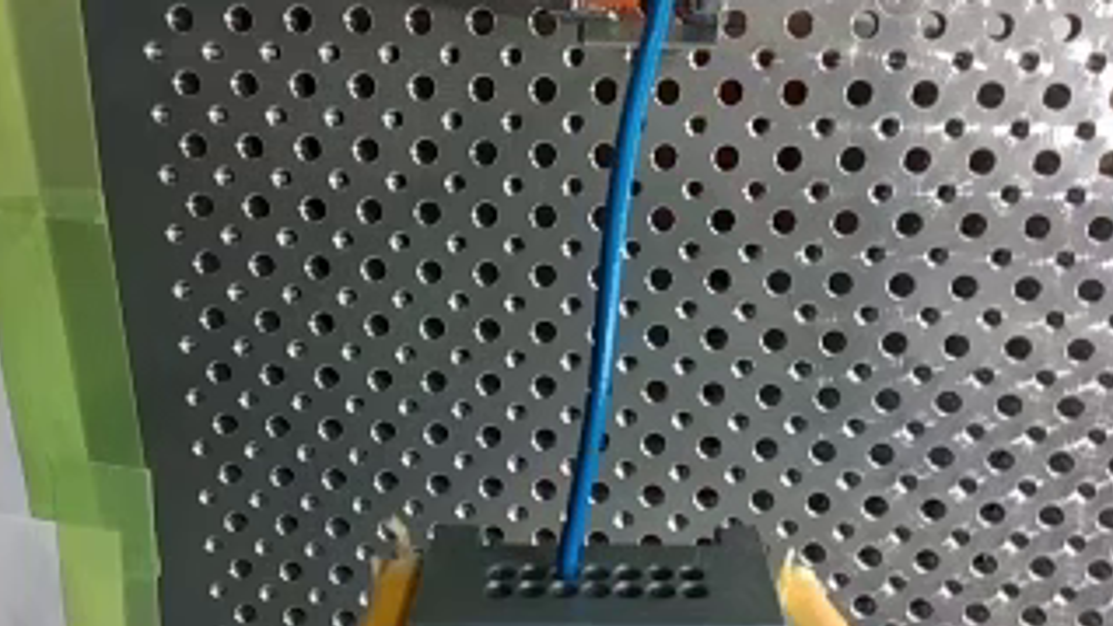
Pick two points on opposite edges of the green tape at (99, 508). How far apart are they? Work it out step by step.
Real size ≈ 5.0 cm
Edges: (12, 426), (134, 407)
Apparent size = √((134 - 12)² + (426 - 407)²) = 123 px
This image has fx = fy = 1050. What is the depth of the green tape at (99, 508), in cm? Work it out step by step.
Depth = focal length × real size / apparent size = 1050 × 5.0 / 123 = 42.7 cm
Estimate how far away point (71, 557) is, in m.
0.421
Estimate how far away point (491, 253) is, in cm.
36.2
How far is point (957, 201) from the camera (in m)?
0.341
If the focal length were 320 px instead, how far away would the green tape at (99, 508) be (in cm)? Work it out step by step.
Depth = focal length × real size / apparent size = 320 × 5.0 / 123 = 13.0 cm
